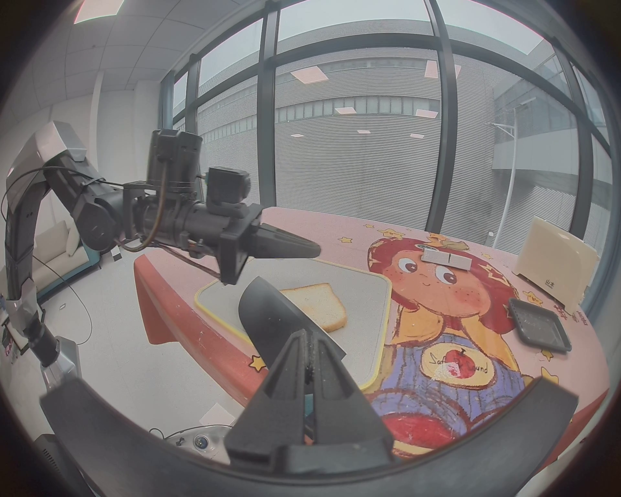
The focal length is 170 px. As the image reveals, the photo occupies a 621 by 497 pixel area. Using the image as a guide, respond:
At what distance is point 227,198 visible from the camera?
142 mm

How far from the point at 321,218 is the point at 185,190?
1.540ft

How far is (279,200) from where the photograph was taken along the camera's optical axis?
1.510m

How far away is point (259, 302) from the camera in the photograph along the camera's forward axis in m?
0.198

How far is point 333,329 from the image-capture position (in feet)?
0.567

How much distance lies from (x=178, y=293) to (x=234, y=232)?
0.614 feet

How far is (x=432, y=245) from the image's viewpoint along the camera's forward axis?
39.7 cm

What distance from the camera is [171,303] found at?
196 mm

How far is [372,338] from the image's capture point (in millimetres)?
163

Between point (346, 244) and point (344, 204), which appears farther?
point (344, 204)

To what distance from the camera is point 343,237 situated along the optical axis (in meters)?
0.429

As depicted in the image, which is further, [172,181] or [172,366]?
[172,366]

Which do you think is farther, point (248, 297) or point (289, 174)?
point (289, 174)

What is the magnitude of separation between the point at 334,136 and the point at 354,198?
0.490m

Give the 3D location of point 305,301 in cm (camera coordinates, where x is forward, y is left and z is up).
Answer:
(20.4, 0.6, -6.6)

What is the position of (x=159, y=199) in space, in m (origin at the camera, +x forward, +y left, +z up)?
(0.135, 0.158, 0.051)

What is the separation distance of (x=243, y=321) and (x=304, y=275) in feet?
0.407

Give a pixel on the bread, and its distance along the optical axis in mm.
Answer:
(317, 305), 197 mm

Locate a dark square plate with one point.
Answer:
[539,324]
